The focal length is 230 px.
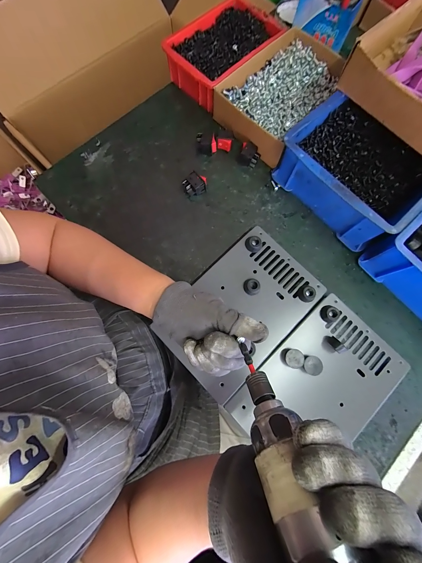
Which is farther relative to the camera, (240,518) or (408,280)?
(408,280)

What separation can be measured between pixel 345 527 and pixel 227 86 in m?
0.531

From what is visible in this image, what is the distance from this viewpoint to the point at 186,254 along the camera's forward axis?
0.372 metres

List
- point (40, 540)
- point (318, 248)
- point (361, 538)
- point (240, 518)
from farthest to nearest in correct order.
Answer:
point (318, 248) → point (40, 540) → point (240, 518) → point (361, 538)

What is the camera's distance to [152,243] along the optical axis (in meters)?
0.375

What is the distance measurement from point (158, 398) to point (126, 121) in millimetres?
491

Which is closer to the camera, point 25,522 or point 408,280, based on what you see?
point 25,522

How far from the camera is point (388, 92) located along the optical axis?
1.003ft

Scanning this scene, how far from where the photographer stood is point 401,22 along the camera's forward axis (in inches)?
13.36

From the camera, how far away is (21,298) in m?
0.197

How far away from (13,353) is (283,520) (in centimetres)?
20.8

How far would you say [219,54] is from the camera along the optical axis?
0.407m

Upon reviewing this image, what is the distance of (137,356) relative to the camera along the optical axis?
35.4 centimetres

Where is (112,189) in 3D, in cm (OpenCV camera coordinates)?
(-16.8, -15.8, 39.1)

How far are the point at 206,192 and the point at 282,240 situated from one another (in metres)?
0.155

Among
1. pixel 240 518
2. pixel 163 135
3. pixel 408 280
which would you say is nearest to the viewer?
pixel 240 518

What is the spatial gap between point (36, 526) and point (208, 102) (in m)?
0.566

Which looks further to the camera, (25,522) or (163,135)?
(163,135)

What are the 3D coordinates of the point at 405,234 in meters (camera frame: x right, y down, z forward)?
(0.251, -0.061, 0.295)

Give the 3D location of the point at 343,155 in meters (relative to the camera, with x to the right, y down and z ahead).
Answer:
(0.223, -0.212, 0.384)

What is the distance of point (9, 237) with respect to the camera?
224mm

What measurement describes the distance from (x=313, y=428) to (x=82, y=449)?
16.4 cm

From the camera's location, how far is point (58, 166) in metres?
0.397
